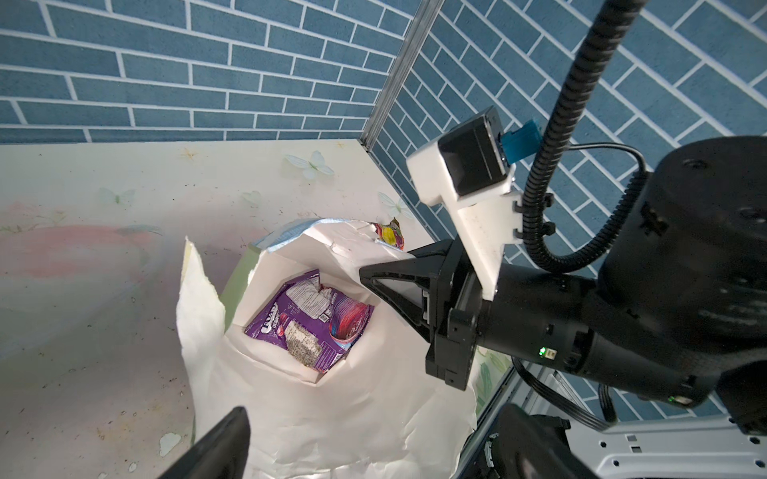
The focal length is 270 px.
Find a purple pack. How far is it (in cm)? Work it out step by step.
Position in the image: (310, 320)
Opposite edges: (273, 296), (350, 347)
Apparent span = √((350 - 273)² + (347 - 296)²) = 92 px
True span ≈ 12.1 cm
Distance from the camera = focal length · true span / apparent span = 270 · 12.1 / 92 = 35.5 cm
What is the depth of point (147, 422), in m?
0.294
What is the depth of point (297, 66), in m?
0.561
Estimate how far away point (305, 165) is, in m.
0.634
